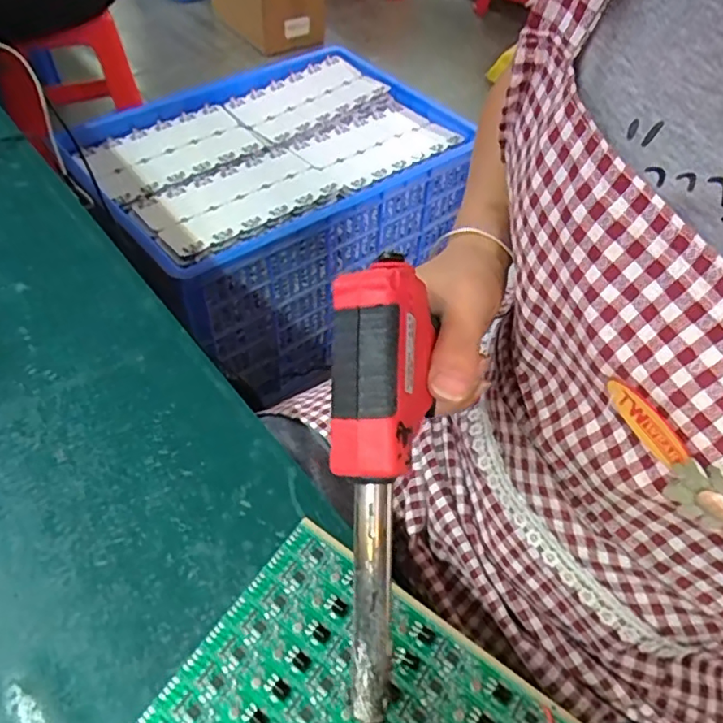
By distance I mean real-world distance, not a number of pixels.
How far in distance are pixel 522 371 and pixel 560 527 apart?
0.279ft

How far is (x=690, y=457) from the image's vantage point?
0.202 meters

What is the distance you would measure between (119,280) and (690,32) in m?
0.337

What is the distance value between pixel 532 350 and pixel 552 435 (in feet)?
0.139

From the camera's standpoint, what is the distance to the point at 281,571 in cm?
27.2

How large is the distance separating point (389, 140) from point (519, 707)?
40.82 inches

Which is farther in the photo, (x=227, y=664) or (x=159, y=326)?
(x=159, y=326)

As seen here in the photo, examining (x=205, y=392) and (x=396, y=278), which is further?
(x=205, y=392)

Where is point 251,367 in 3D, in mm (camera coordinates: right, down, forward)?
(-202, 11, 1058)

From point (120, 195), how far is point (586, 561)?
0.925 metres

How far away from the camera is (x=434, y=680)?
24.6 centimetres

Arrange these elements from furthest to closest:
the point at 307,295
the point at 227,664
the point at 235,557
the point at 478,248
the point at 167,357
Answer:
the point at 307,295
the point at 167,357
the point at 478,248
the point at 235,557
the point at 227,664

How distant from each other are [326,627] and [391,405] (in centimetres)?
11.4

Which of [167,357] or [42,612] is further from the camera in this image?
[167,357]

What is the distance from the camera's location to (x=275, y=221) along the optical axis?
901mm

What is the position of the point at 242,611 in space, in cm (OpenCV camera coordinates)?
(-5.4, 11.3, 26.2)

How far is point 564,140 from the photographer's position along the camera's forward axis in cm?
22.6

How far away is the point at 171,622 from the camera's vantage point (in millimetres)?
260

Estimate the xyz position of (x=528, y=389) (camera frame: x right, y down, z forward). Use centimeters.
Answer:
(8.7, 1.5, 30.1)

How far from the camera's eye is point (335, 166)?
101.5 centimetres

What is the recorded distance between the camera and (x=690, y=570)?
24.4 cm

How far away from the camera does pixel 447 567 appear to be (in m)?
0.384

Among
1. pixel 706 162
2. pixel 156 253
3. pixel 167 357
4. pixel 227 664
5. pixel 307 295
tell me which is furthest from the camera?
pixel 307 295
